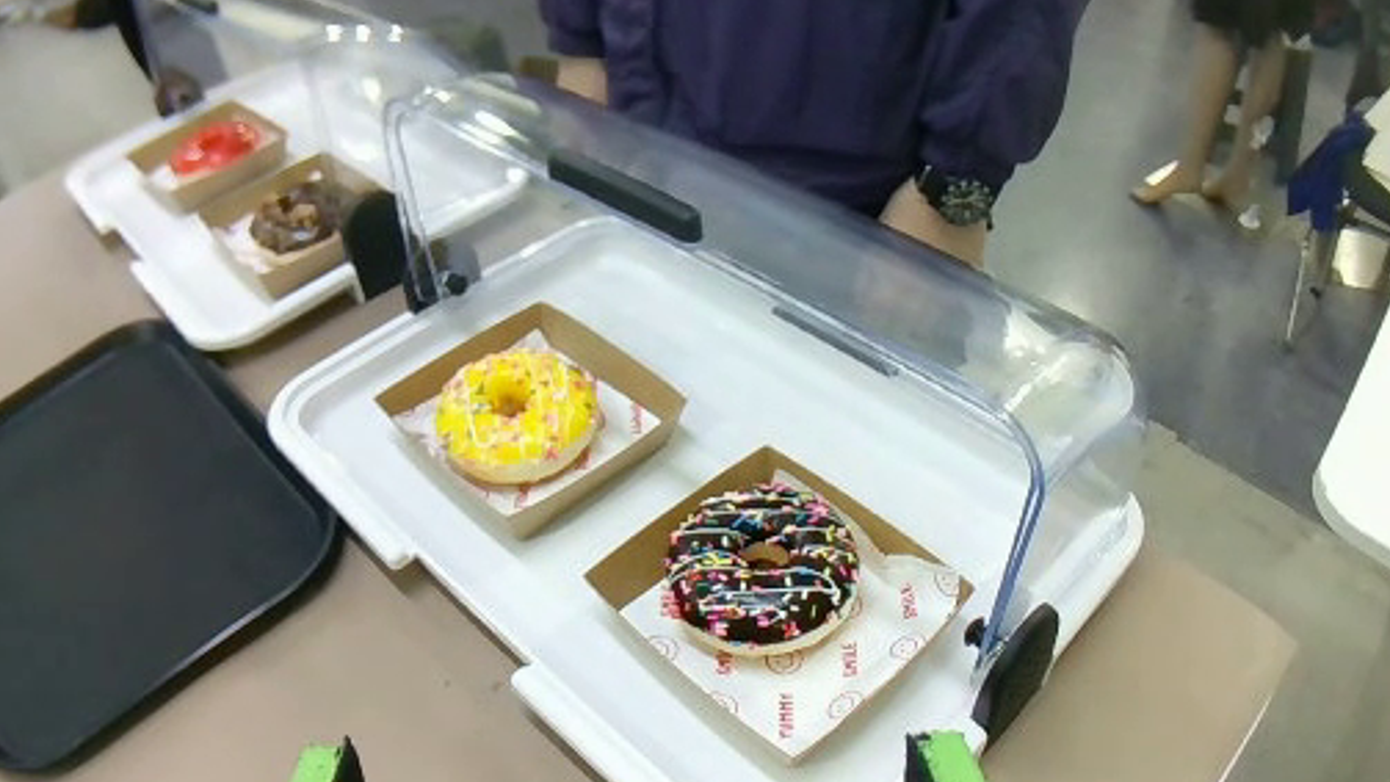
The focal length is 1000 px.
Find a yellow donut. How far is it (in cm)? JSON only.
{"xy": [520, 418], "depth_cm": 55.5}
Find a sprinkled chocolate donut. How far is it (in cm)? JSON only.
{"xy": [761, 565], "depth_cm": 46.8}
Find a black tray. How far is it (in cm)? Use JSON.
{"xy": [117, 523], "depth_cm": 55.8}
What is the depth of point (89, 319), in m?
0.721
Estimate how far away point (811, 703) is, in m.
0.450
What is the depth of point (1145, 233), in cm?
234.3
